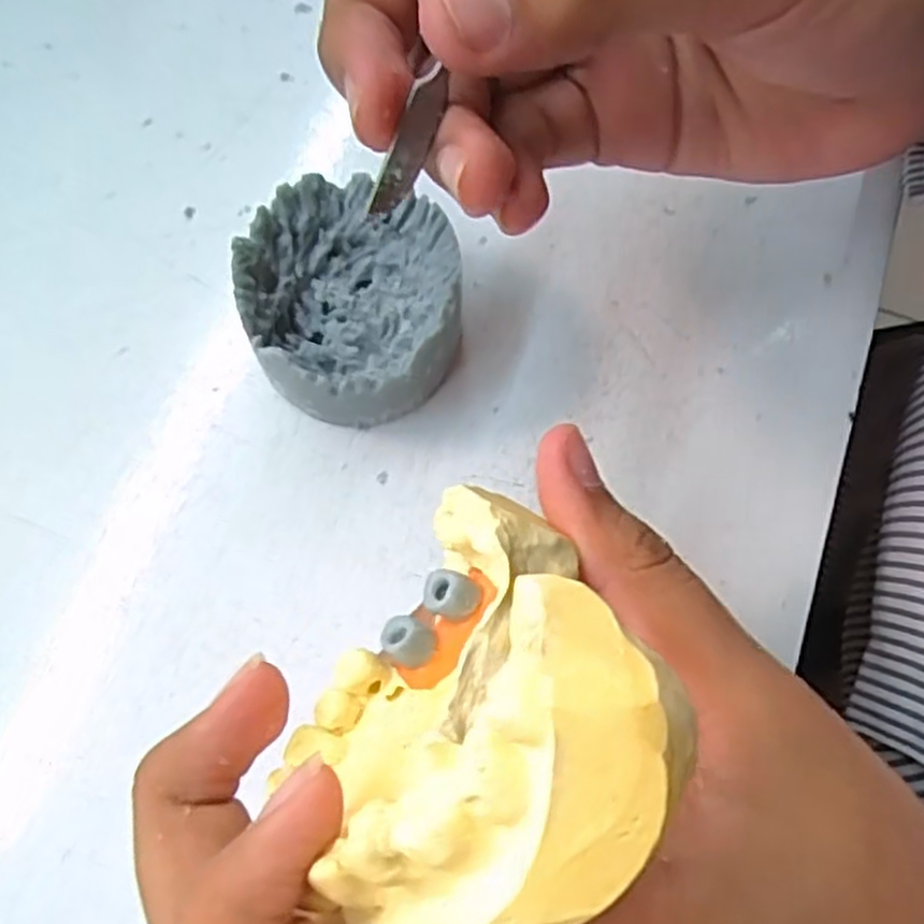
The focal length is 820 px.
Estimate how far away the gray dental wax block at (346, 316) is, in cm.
19.1
